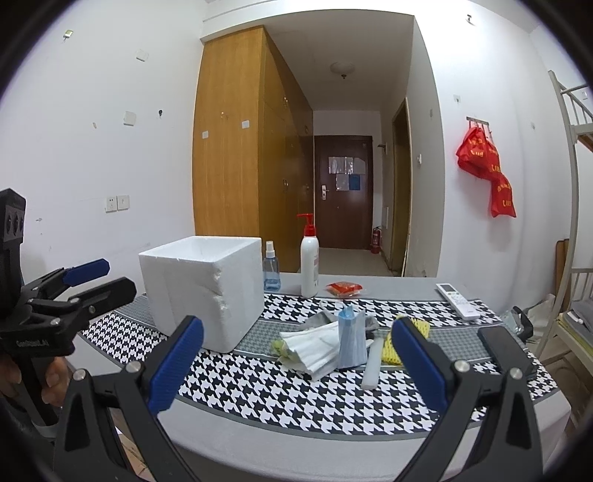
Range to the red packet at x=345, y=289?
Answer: Estimated at 54.3cm.
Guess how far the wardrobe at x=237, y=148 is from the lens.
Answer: I'd estimate 152.7cm.
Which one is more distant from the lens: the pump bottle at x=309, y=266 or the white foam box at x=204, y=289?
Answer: The pump bottle is further.
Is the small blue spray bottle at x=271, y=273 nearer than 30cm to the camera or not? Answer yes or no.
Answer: No.
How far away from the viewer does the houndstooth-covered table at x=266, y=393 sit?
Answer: Estimated at 26.1cm.
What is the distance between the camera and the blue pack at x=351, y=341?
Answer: It's about 29.2cm away.
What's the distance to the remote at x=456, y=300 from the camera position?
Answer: The camera is 43.9cm from the remote at x=456, y=300.
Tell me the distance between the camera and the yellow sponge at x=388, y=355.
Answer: The yellow sponge at x=388, y=355 sits about 30.8cm away.
